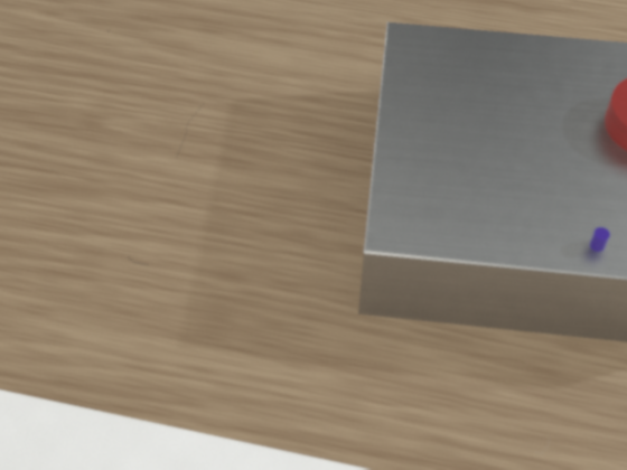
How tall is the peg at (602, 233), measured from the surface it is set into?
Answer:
About 0.6cm.
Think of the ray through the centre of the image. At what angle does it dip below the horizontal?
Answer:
About 55 deg.
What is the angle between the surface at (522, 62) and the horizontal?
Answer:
About 0 deg.
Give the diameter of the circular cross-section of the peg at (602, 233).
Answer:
About 0.5cm.
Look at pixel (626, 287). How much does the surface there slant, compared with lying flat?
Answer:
About 90 deg.
